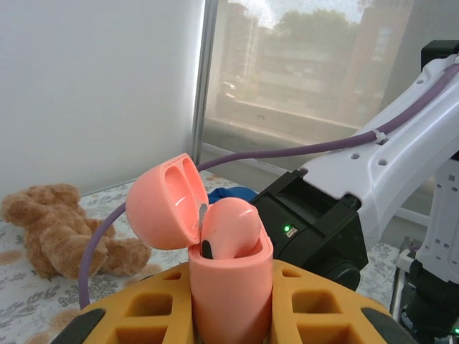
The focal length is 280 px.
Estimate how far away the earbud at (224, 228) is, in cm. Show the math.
Actual size ~ 1.5 cm
Endpoints: (201, 228), (260, 228)
Size in the image = 260 - 201 = 59 px
Distance from the camera = focal length * actual size / size in the image = 280 * 1.5 / 59 = 7.1 cm
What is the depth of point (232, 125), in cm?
103.0
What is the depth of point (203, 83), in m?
0.99
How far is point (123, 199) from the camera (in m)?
0.74
